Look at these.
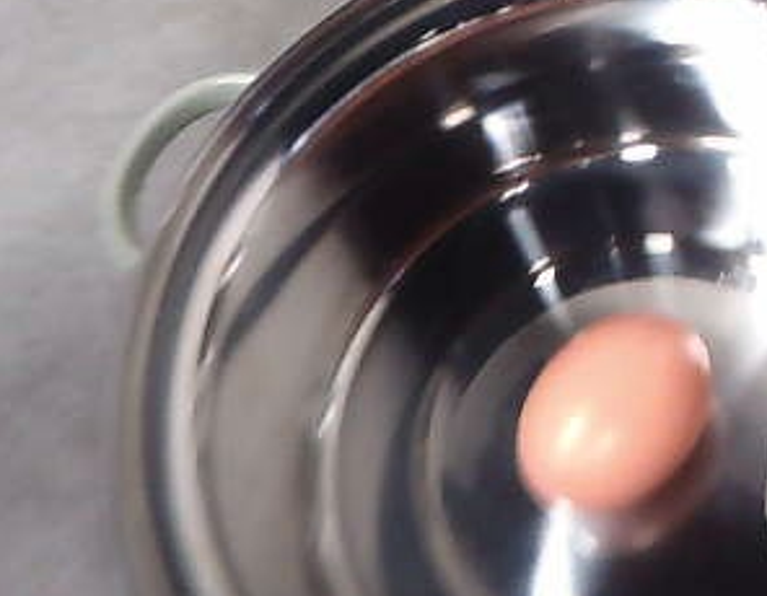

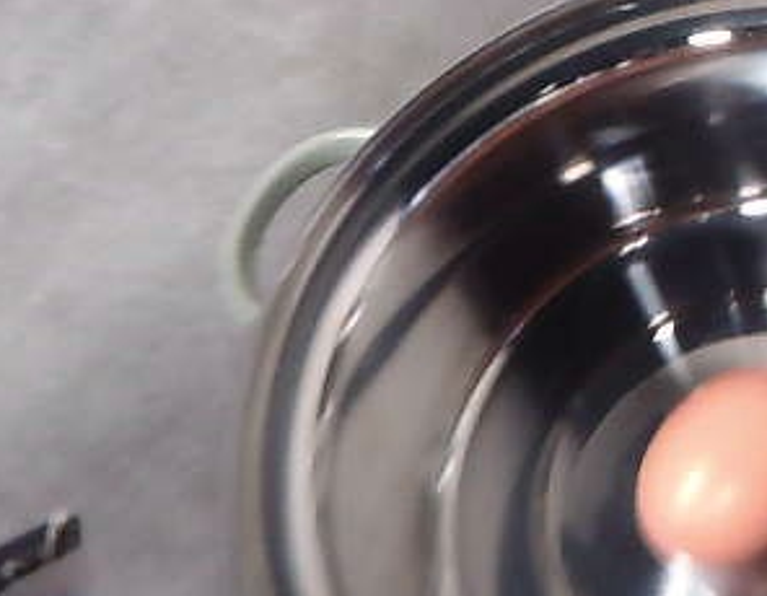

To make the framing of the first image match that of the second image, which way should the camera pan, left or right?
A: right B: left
B

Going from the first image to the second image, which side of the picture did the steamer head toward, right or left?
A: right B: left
A

